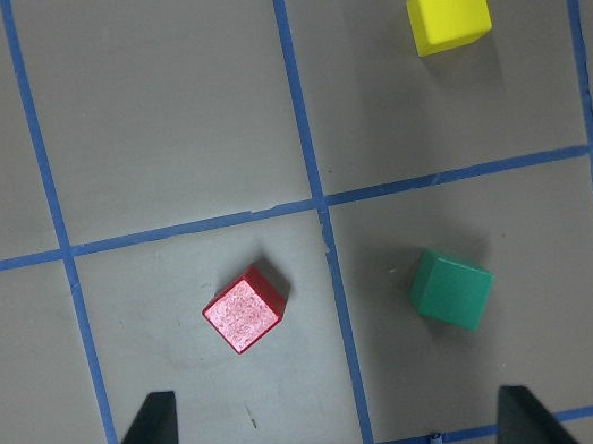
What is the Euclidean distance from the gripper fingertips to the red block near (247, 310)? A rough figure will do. 27 cm
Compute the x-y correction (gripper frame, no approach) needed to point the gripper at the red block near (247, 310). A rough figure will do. left: 5 cm and down: 5 cm
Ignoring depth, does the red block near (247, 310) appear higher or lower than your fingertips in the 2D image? higher
